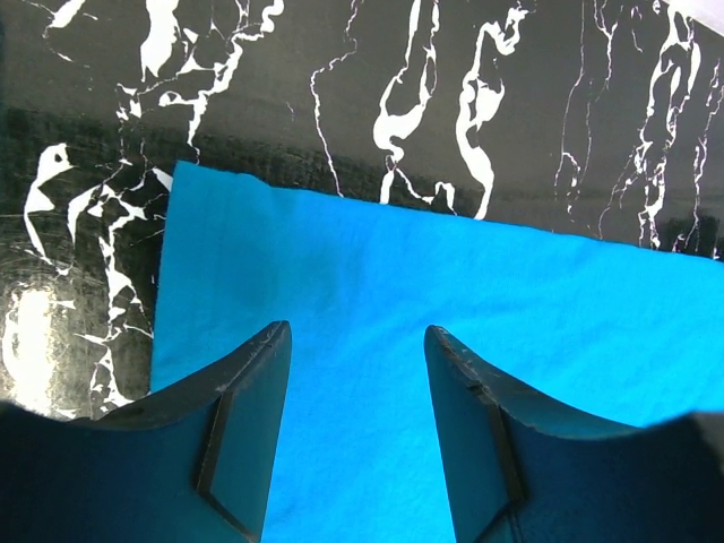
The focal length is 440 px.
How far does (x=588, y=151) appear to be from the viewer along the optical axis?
228mm

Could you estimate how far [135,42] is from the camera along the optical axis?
0.440ft

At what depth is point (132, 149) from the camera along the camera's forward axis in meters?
0.139

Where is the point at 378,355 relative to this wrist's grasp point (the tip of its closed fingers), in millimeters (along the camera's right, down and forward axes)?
(8, 15, 40)

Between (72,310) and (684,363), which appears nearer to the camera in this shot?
(72,310)

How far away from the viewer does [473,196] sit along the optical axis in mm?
200

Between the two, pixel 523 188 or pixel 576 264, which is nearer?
pixel 523 188

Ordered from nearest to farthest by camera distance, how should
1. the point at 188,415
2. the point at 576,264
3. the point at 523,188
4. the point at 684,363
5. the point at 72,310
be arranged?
1. the point at 188,415
2. the point at 72,310
3. the point at 523,188
4. the point at 576,264
5. the point at 684,363

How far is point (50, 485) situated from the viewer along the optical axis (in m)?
0.040

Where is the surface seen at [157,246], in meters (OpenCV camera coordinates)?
(-0.069, -0.010, 0.147)

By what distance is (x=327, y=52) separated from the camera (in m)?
0.160

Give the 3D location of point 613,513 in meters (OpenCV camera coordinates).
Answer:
(0.027, 0.026, 0.047)

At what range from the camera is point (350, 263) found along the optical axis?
0.578ft

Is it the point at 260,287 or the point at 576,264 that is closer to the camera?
the point at 260,287

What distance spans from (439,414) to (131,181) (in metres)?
0.120

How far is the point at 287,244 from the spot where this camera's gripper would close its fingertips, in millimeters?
42

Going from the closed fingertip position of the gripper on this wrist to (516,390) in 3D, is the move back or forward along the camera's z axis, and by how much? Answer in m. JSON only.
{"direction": "back", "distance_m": 0.063}

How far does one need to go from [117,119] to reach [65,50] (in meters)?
0.022

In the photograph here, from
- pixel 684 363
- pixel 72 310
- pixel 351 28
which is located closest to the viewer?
pixel 72 310

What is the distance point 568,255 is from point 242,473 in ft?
0.651

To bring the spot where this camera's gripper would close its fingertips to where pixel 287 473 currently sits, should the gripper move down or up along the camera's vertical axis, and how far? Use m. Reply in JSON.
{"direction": "down", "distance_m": 0.061}

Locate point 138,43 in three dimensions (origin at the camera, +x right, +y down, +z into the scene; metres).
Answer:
(-0.069, -0.072, 0.135)

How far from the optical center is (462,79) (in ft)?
0.614

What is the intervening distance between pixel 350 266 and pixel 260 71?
7.7 centimetres

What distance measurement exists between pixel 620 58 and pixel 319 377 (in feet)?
0.724

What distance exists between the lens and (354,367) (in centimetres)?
18.5

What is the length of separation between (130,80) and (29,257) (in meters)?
0.062
